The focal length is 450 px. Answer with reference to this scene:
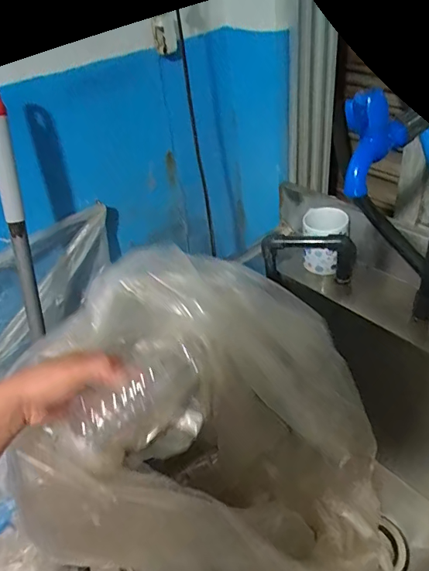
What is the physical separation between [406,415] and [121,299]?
0.653 m

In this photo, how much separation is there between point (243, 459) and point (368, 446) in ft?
0.670

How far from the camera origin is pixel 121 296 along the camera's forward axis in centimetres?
47.7

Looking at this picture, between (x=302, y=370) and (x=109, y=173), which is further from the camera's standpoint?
(x=109, y=173)

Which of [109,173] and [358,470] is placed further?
[109,173]

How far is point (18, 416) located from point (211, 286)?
244 mm

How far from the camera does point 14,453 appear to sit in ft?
1.442

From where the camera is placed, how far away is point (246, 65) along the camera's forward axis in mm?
976

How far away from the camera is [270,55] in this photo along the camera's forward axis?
1003 mm

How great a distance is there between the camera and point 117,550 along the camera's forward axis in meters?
0.439

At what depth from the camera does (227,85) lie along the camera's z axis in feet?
3.149

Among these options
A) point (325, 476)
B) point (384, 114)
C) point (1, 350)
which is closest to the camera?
point (384, 114)

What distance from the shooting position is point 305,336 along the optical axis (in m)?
0.568

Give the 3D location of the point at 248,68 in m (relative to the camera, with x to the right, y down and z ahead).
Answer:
(0.073, -0.470, 0.983)

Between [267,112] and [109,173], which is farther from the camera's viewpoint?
[267,112]

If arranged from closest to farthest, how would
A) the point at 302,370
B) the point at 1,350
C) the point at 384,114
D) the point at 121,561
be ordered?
the point at 384,114, the point at 121,561, the point at 302,370, the point at 1,350

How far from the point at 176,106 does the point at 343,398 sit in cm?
61.2

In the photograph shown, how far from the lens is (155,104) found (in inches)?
33.73

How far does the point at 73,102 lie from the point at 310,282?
53.9 cm

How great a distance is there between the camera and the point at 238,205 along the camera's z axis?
112.4 centimetres

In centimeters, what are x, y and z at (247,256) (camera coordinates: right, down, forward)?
(6.7, -5.9, 92.7)

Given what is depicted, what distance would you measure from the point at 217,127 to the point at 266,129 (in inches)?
6.10

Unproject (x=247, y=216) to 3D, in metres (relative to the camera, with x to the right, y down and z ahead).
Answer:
(0.084, -0.176, 1.154)
